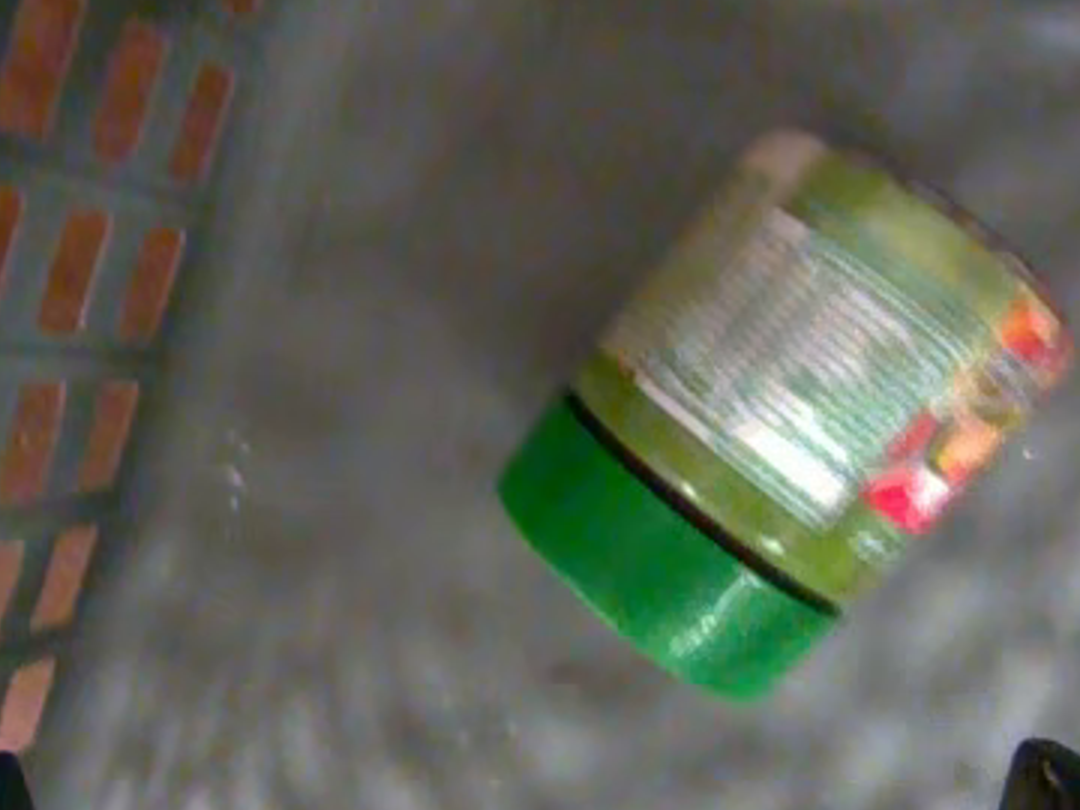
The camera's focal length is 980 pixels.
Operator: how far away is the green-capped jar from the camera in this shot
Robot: 0.148 metres
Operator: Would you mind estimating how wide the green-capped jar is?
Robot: 0.084 metres
